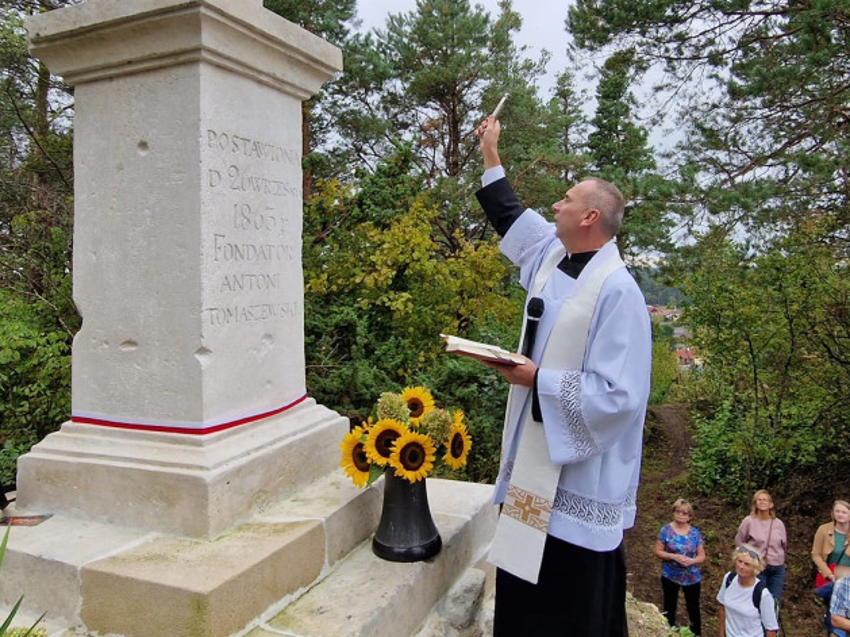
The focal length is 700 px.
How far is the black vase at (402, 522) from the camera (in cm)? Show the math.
Edge pixels: (392, 469), (392, 562)
Physical span ≈ 33.1 cm
Apparent span = 562 - 469 = 93 px
Distance from the camera = focal length × physical span / apparent span = 700 × 33.1 / 93 = 249.1 cm
